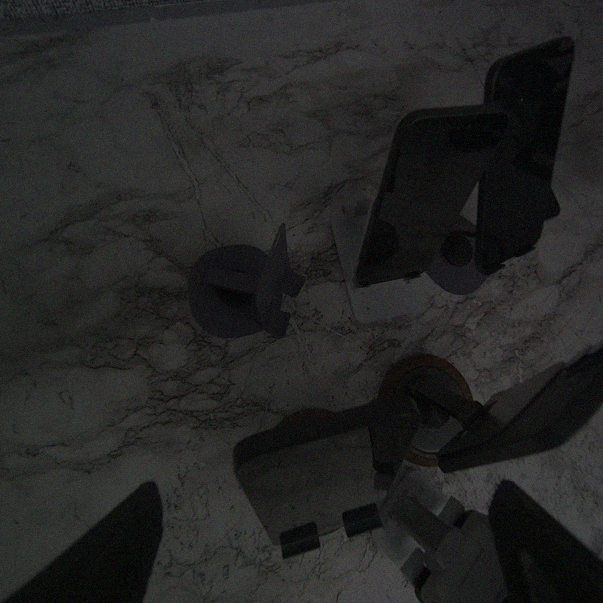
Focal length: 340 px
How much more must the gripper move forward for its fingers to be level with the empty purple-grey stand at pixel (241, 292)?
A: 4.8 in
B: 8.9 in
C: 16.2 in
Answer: B
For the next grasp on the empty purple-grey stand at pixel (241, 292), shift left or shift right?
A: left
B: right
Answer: A
